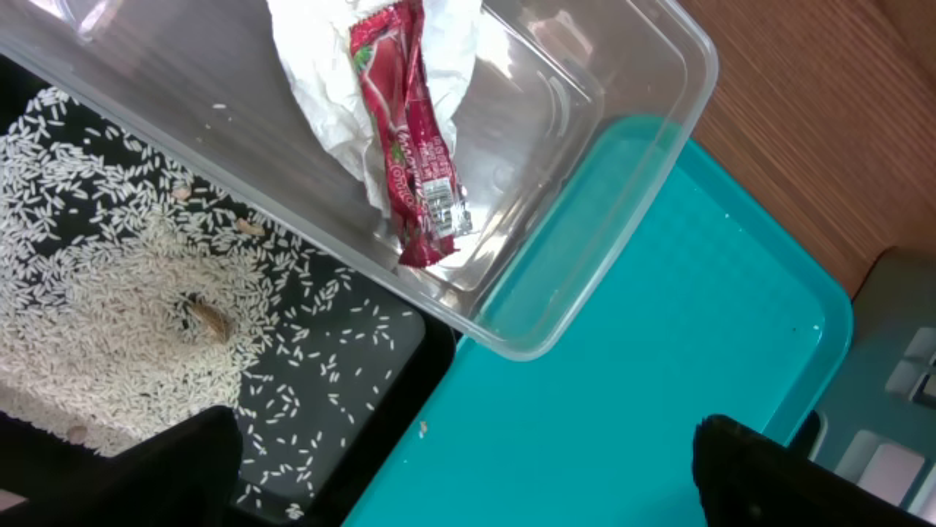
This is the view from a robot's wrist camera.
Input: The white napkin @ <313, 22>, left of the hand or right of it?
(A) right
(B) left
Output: (B)
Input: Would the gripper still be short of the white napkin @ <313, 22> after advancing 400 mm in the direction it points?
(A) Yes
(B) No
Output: (B)
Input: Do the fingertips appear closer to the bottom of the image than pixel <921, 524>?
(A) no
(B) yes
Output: (A)
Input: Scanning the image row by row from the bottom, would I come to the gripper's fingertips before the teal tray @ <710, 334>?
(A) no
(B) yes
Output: (B)
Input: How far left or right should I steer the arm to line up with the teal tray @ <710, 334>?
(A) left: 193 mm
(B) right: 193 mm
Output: (B)
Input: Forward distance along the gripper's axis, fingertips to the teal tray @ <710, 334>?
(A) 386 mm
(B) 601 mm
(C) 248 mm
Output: (C)
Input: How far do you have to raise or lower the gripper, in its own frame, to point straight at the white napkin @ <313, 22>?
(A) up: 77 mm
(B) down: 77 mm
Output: (A)
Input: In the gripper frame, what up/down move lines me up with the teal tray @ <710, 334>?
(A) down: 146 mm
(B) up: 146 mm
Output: (A)
